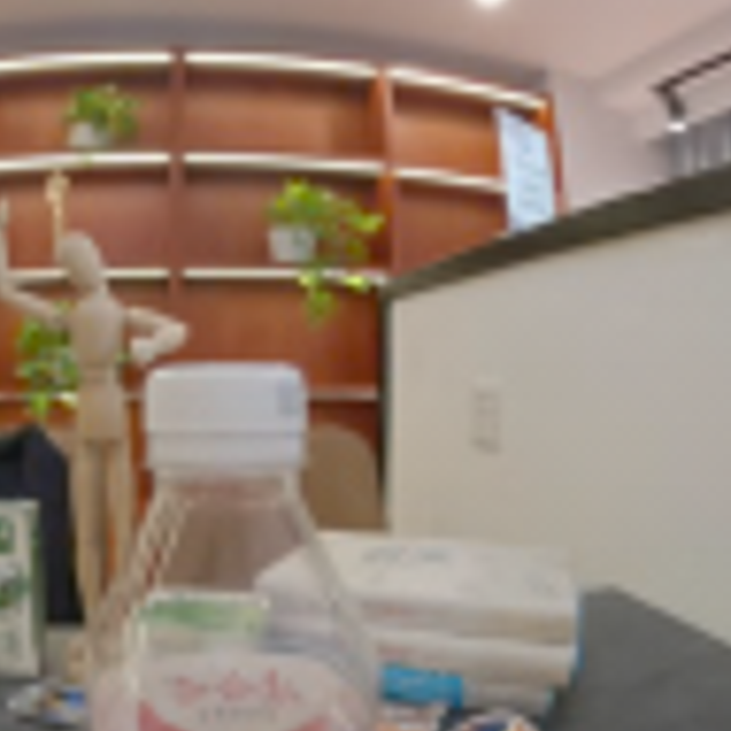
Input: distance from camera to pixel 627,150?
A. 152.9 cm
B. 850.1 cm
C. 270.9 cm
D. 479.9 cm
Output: C.
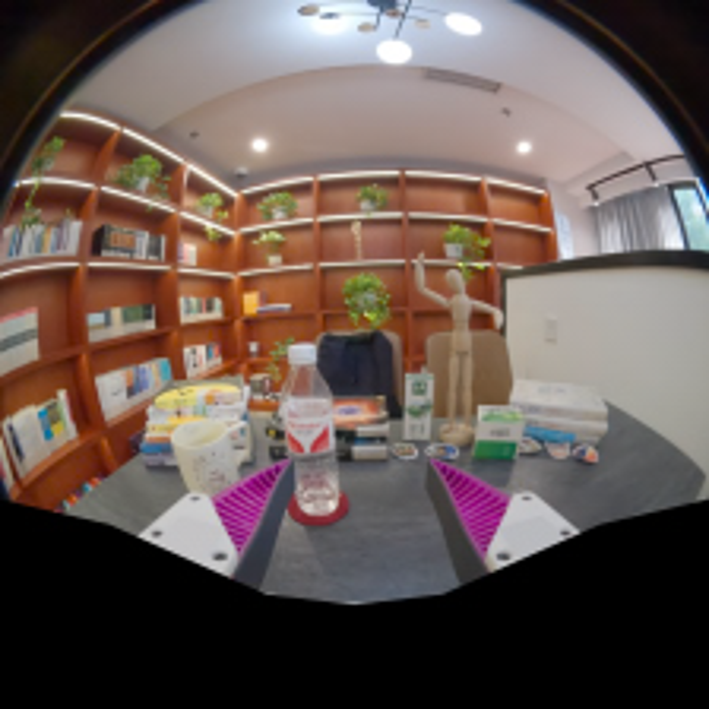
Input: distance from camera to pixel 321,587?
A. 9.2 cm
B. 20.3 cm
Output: B.
